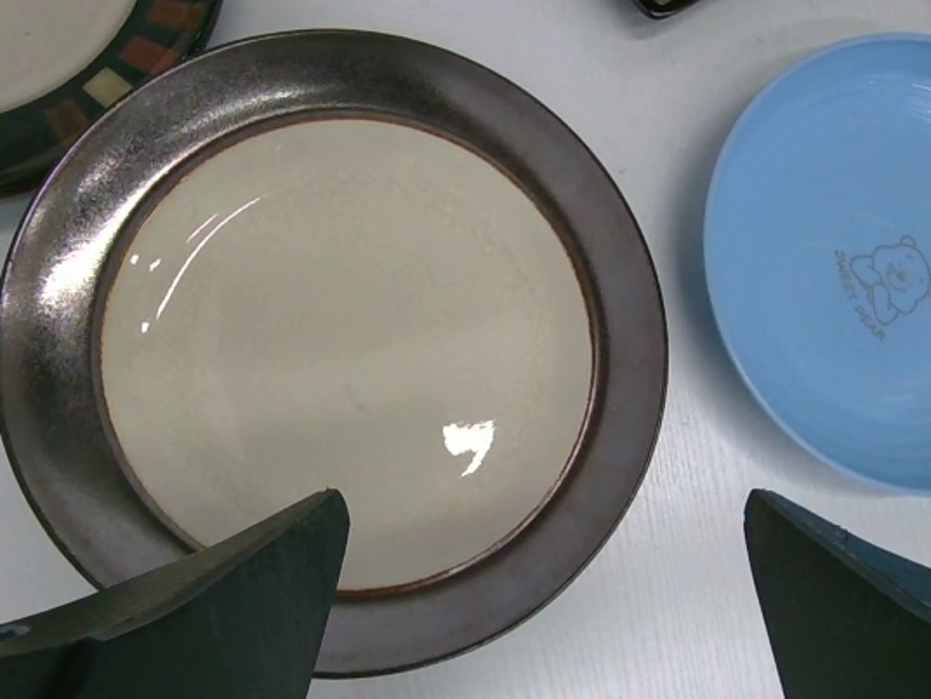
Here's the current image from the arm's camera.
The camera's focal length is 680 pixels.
Input: Which half of the photo could be discarded by mistake without losing the blue plate located at (904, 216), right or left?
a: left
b: right
Output: a: left
Input: Hit the brown-rimmed plate located at (252, 94) from its left side, as seen in the image: would it move toward the picture's middle?
a: yes
b: no
Output: a: yes
